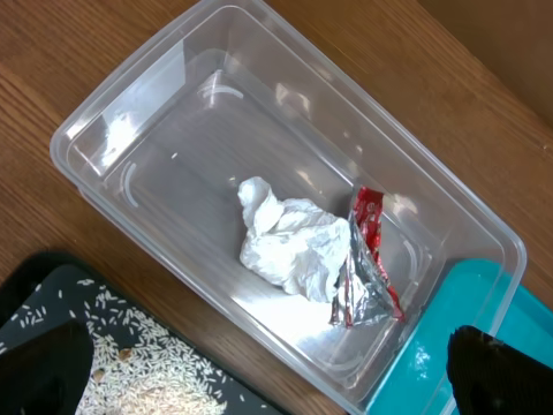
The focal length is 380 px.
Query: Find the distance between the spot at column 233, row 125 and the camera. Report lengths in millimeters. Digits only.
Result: 358
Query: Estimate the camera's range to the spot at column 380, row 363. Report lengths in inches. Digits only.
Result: 13.9
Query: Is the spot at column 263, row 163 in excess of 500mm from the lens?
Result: No
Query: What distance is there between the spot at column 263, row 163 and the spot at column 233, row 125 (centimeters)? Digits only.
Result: 4.6
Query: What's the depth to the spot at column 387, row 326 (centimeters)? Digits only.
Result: 36.1
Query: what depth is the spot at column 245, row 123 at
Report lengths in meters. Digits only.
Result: 0.362
